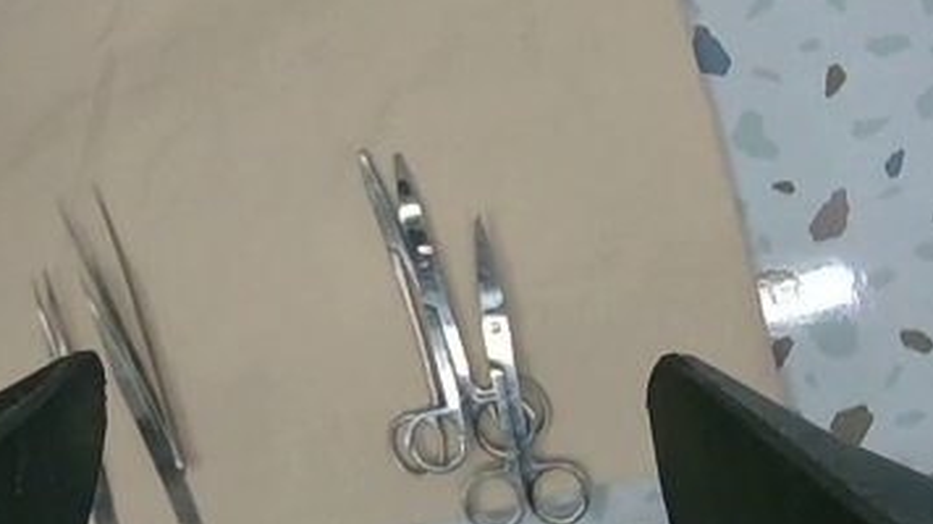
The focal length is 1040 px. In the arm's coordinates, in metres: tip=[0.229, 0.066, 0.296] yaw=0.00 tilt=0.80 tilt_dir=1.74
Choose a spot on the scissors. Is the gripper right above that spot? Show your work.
Scissors: at (530, 483)
Going straight down, the gripper lands at: (497, 237)
Gap right in the picture ≈ 0.015 m
Gap up in the picture ≈ -0.105 m
Picture right, in the arm's axes = (cos(yaw), sin(yaw)) = (cos(0.00), sin(0.00)) = (1.000, 0.000)
Picture up, in the arm's axes = (-sin(yaw), cos(yaw)) = (0.000, 1.000)
Move = gap right · picture right + gap up · picture up = 0.015 · (1.000, 0.000) + (-0.105) · (0.000, 1.000) = (0.015, -0.105) m
New position = tip + move = (0.229, 0.066) + (0.015, -0.105) = (0.244, -0.039) m
Distance to move = √(0.015² + (-0.105)²) = 0.106 m
Lined up (within 0.02 m)? 0.106 ≥ 0.02, so no
